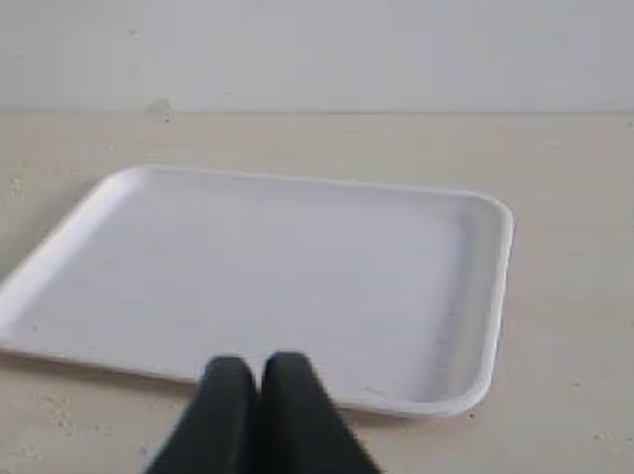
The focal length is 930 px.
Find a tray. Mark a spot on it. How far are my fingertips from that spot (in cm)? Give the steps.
Where the fingertips would meet: pixel (259, 420), depth ≈ 12.0 cm
Tray: pixel (177, 268), depth ≈ 52.4 cm
Ahead = object depth - fingertip depth = 52.4 - 12.0 = 40.4 cm
Right of the fingertips ≈ -4.8 cm
Down from the fingertips ≈ 2.1 cm
Distance = √(ahead² + right² + down²) = √(40.4² + (-4.8)² + 2.1²) = 40.7 cm
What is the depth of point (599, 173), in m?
0.588
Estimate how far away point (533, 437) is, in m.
0.394
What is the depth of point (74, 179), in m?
0.636
